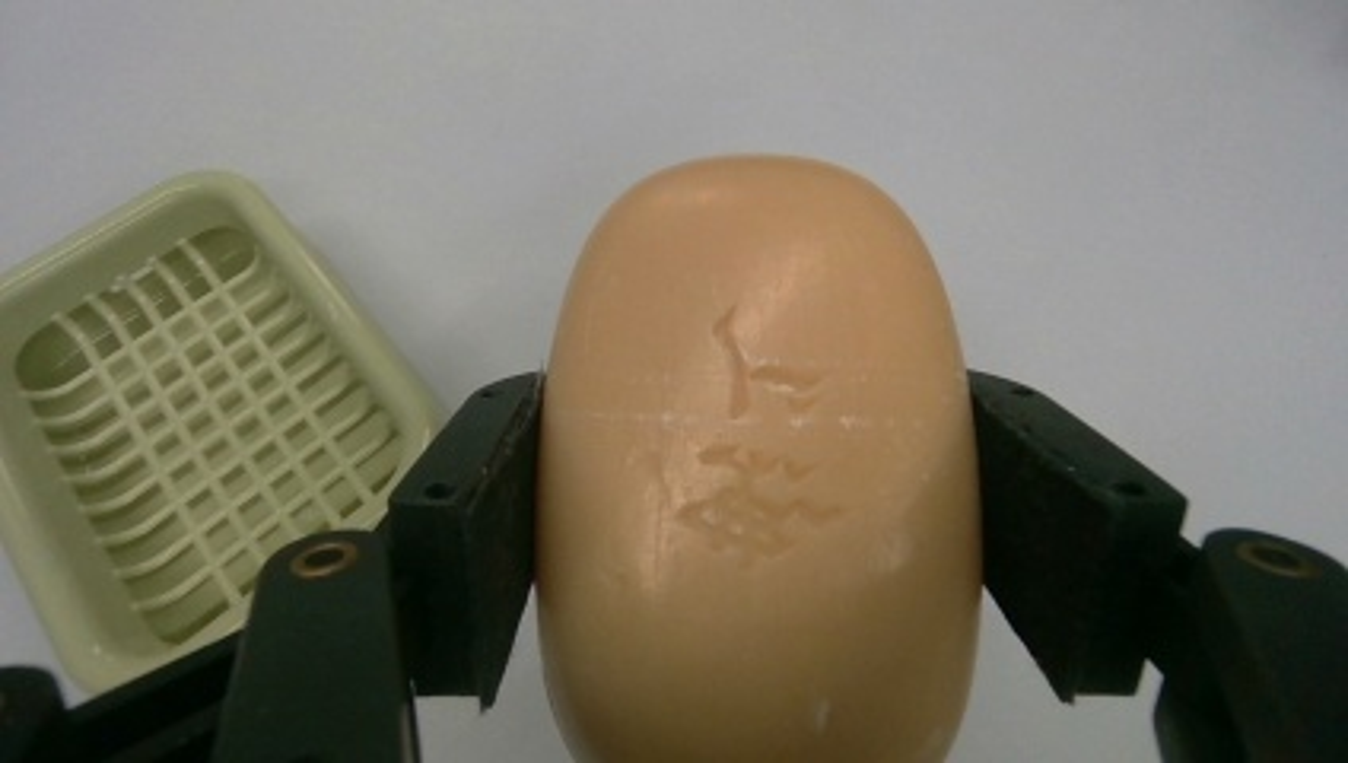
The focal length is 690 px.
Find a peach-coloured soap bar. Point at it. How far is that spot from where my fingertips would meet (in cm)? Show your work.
Where the fingertips would meet: pixel (733, 427), depth ≈ 11.4 cm
Peach-coloured soap bar: pixel (761, 573), depth ≈ 7.3 cm
Ahead = object depth - fingertip depth = 7.3 - 11.4 = -4.1 cm
Right of the fingertips ≈ 0.0 cm
Down from the fingertips ≈ 1.3 cm
Total distance = sqrt(ahead^2 + right^2 + down^2) = sqrt((-4.1)^2 + 0.0^2 + 1.3^2) = 4.3 cm
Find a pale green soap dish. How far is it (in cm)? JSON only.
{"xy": [220, 414], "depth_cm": 17.3}
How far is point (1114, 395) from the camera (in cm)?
18.3
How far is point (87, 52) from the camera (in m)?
0.254
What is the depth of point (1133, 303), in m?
0.194
